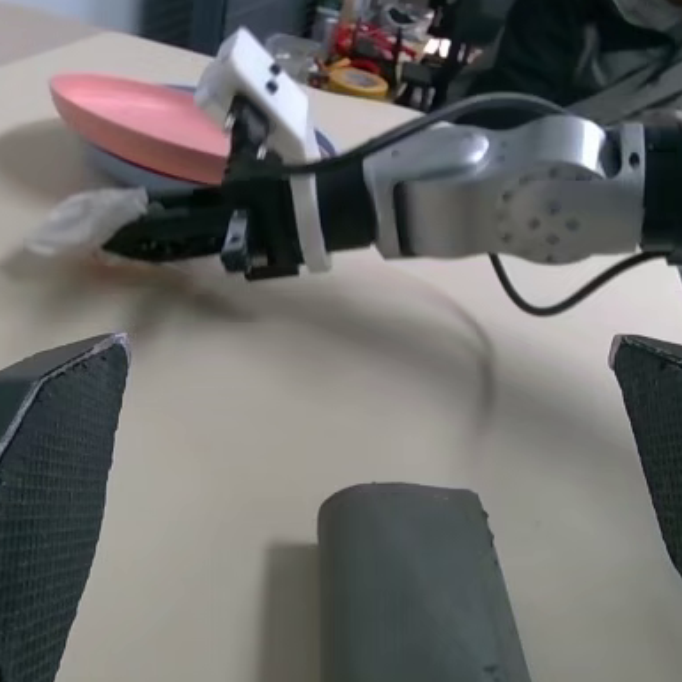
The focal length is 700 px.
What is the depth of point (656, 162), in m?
0.29
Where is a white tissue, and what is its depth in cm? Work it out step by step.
Pixel: (84, 222)
Opposite edges: (40, 254), (130, 188)
Size in the image = √((130 − 40)² + (254 − 188)²) = 112 px
True size ≈ 5.5 cm
Depth = focal length × true size ÷ size in the image = 700 × 5.5 ÷ 112 = 34.4 cm
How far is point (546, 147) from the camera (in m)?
0.29
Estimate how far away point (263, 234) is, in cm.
33.6
